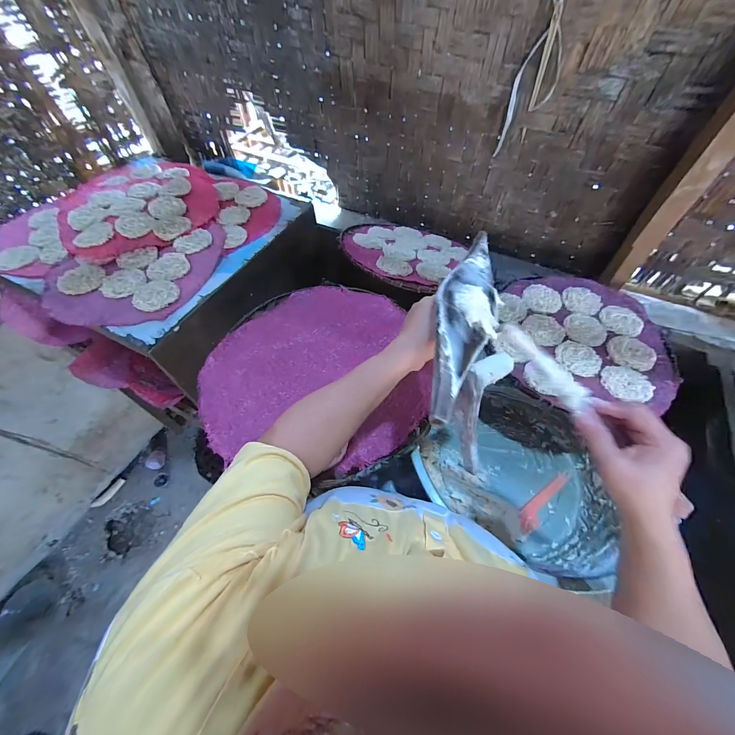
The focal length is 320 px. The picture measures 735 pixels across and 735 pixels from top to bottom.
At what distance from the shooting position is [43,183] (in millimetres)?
937

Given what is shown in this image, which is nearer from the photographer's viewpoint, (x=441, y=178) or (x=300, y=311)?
(x=300, y=311)

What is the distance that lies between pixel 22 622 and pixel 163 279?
4.615ft

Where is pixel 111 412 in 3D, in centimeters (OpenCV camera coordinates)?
(-102.7, 18.2, 126.6)

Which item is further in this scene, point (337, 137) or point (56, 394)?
point (56, 394)

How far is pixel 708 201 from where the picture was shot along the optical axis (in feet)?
2.07

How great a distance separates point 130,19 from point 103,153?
0.37 meters

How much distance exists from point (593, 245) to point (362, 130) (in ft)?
2.14

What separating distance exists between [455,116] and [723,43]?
0.41 m

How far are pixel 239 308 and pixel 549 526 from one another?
0.77m

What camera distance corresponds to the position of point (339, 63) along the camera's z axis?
73.6 cm

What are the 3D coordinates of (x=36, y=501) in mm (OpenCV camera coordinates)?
(-1180, 476, 1125)

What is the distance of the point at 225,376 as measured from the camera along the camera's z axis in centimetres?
53.9

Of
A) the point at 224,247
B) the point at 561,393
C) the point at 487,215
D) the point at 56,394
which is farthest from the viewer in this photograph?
the point at 56,394

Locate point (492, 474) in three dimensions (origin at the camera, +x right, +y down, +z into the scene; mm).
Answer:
(257, 220, 650)

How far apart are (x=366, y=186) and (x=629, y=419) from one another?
35.93 inches

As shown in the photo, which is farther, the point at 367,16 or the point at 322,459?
the point at 367,16

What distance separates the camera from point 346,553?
25.4cm

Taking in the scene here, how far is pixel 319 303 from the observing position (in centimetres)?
63.6

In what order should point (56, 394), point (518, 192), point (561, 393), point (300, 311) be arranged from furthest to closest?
point (56, 394) → point (518, 192) → point (300, 311) → point (561, 393)

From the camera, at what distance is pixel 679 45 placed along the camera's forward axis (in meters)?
0.49

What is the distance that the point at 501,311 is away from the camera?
656 mm

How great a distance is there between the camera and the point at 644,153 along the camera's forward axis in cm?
60.3
